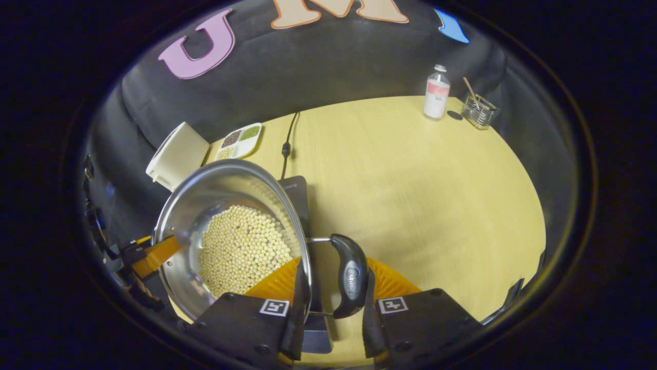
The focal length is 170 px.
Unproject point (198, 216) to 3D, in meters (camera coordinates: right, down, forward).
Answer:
(-0.217, 0.052, 0.206)

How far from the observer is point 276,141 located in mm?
348

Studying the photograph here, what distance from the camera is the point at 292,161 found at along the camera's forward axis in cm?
29.6

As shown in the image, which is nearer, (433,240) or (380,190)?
(433,240)

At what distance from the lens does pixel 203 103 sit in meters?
0.34

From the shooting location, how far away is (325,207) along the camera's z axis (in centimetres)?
23.1

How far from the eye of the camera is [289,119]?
1.296ft

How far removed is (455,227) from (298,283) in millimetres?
215

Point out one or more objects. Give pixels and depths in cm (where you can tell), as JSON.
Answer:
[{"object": "round wooden table", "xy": [421, 169], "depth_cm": 23.7}, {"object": "stick", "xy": [469, 88]}, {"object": "small clear bottle", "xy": [436, 95]}]

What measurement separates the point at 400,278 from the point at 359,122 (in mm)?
336

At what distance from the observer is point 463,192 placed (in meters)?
0.20

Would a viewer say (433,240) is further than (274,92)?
No

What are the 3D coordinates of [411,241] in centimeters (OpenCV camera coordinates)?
(10.5, 7.5, 18.1)

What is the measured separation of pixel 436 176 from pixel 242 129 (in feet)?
1.69

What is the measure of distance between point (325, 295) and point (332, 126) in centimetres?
35.2

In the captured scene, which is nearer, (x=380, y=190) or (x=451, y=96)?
(x=380, y=190)

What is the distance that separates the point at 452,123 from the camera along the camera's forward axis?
0.29m

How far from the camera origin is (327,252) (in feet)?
0.64
